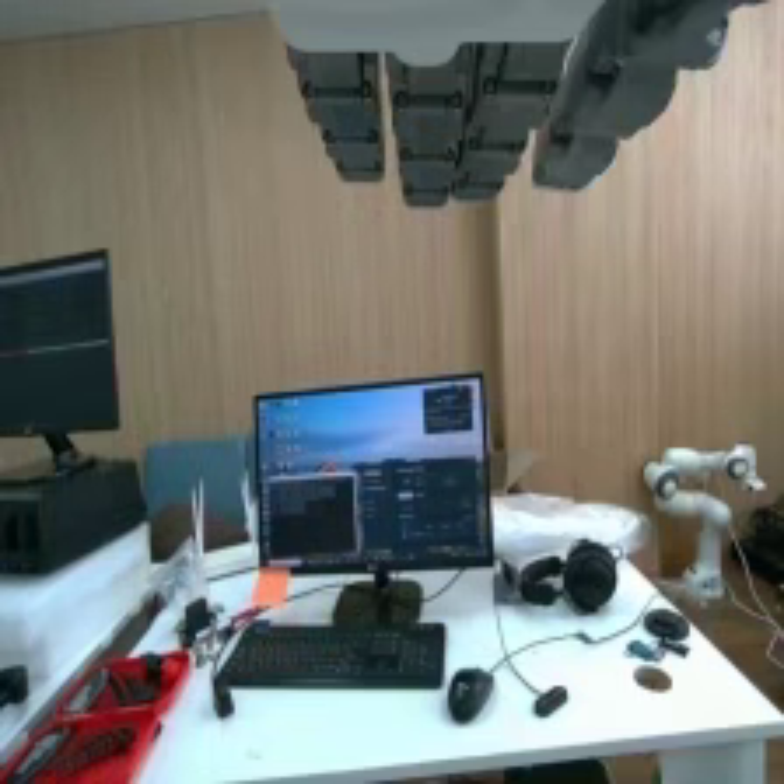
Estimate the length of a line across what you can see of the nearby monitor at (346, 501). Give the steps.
Physical size ≈ 53.1 cm
Edges: (261, 506), (488, 494)
Apparent size = √((488 − 261)² + (506 − 494)²) = 227 px
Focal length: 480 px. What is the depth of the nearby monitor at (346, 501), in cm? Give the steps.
Distance = focal length × physical size ÷ apparent size = 480 × 53.1 ÷ 227 = 112.3 cm
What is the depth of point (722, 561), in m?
2.851
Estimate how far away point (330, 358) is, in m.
2.828
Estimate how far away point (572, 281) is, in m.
2.566
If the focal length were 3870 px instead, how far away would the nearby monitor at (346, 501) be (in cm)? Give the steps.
Distance = focal length × physical size ÷ apparent size = 3870 × 53.1 ÷ 227 = 905.3 cm
